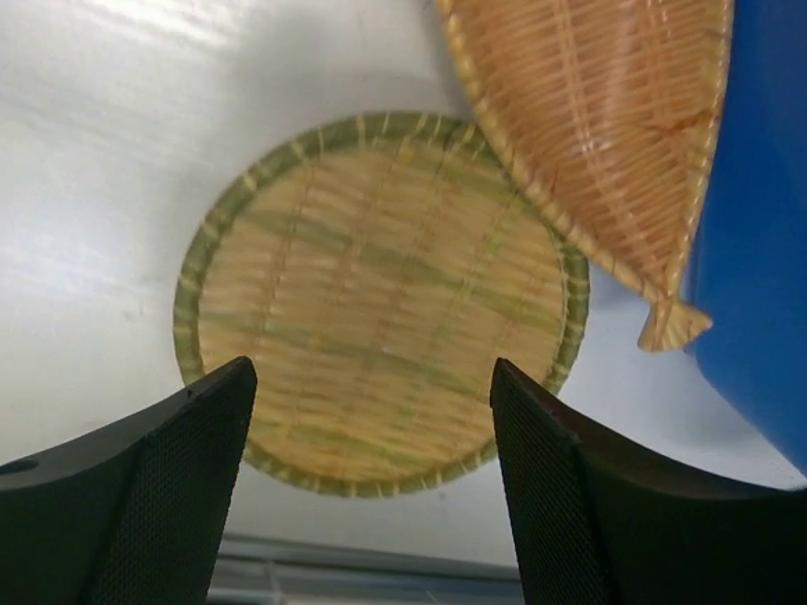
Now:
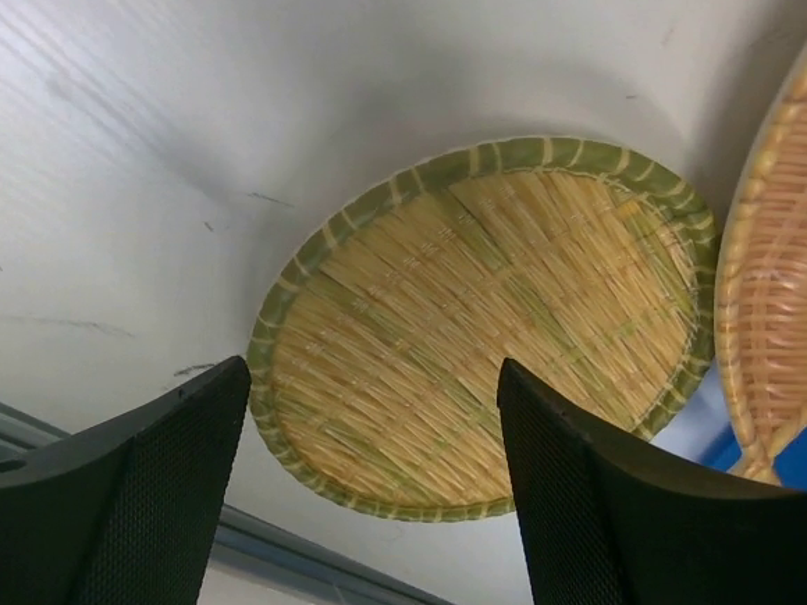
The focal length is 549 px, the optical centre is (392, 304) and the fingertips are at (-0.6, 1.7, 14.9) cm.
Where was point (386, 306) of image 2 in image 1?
[278, 317]
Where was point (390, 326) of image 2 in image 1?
[292, 331]
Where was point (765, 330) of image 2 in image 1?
[616, 189]
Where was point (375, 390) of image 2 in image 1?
[318, 389]
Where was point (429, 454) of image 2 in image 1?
[401, 425]
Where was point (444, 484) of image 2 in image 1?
[431, 447]
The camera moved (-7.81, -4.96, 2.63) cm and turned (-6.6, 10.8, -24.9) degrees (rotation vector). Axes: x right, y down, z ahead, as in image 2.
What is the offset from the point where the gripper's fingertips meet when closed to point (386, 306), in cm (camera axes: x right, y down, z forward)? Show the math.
In image 1: (278, 317)
Lens distortion: small
With the camera's turn undone = (278, 317) rotated by (6.6, -10.8, 24.9) degrees = (186, 178)
Parallax in x = 186 − 386 = -200 px
Pixels from centre = 186 − 392 = -206 px
Depth = (focal length × move right − pixels from centre × move ahead) / parallax = (549 × (-7.81) − (-206) × 2.63) / (-200) = (-4287.69 − (-541.78)) / (-200) = -3745.91 / (-200) = 18.7 cm
Right of the camera = (x − centre x) × depth / focal length = (386 − 392) × 18.7 / 549 = -0.2 cm
Down from the camera = (y − centre y) × depth / focal length = (306 − 304) × 18.7 / 549 = 0.1 cm
From the fingertips = (right, down, depth) − fingertips = (-0.2, 0.1, 18.7) − (-0.6, 1.7, 14.9) = (0.4, -1.6, 3.8) cm
If I closed now, would that point be between the fingertips? no
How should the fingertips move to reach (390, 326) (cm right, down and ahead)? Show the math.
In image 1: (292, 331)
Lens distortion: small
With the camera's turn undone = (292, 331) rotated by (6.6, -10.8, 24.9) degrees = (194, 199)
Parallax in x = 194 − 390 = -196 px
Pixels from centre = 194 − 392 = -198 px
Depth = (focal length × move right − pixels from centre × move ahead) / parallax = (549 × (-7.81) − (-198) × 2.63) / (-196) = (-4287.69 − (-520.74)) / (-196) = -3766.95 / (-196) = 19.2 cm
Right of the camera = (x − centre x) × depth / focal length = (390 − 392) × 19.2 / 549 = -0.1 cm
Down from the camera = (y − centre y) × depth / focal length = (326 − 304) × 19.2 / 549 = 0.8 cm
From the fingertips = (right, down, depth) − fingertips = (-0.1, 0.8, 19.2) − (-0.6, 1.7, 14.9) = (0.5, -0.9, 4.3) cm
If I closed now, would that point be between the fingertips? no
